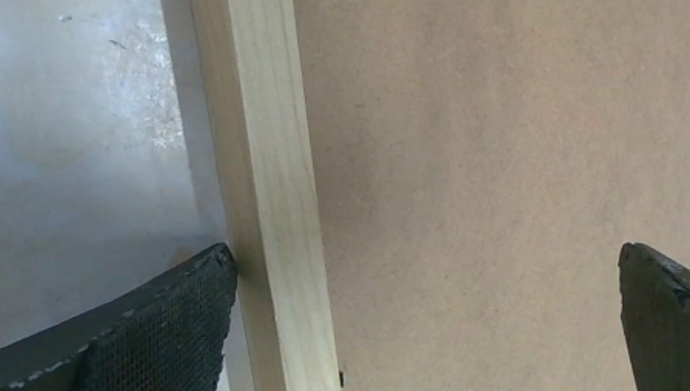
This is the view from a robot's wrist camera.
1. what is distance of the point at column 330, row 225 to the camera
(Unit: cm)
16.9 cm
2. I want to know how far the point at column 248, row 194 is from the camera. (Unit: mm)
148 mm
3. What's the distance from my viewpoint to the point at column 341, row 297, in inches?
6.9 in
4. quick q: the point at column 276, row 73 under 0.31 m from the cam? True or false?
true
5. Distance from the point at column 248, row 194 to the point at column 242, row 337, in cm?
3.7 cm
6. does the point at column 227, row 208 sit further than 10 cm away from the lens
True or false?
true
